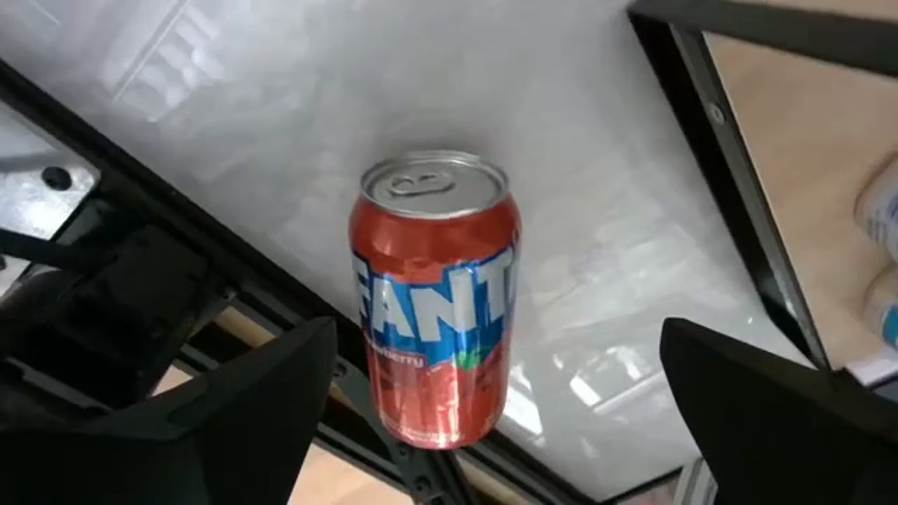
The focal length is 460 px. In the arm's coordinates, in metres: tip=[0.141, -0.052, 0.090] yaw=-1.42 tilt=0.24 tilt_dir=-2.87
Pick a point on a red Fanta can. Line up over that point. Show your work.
Red Fanta can: at (435, 303)
Going straight down, the gripper lands at: (482, 255)
Gap right in the picture ~ -0.015 m
Gap up in the picture ~ -0.015 m
Picture right, in the arm's axes = (cos(yaw), sin(yaw)) = (cos(-1.42), sin(-1.42)) = (0.150, -0.989)
Picture up, in the arm's axes = (-sin(yaw), cos(yaw)) = (0.989, 0.150)
Move = gap right * picture right + gap up * picture up = -0.015 * (0.150, -0.989) + (-0.015) * (0.989, 0.150) = (-0.017, 0.013) m
Target = tip + move = (0.141, -0.052) + (-0.017, 0.013) = (0.124, -0.039) m
Distance to move = sqrt((-0.017)**2 + 0.013**2) = 0.021 m
Lined up before moving (within 0.02 m)? 0.021 >= 0.02, so no
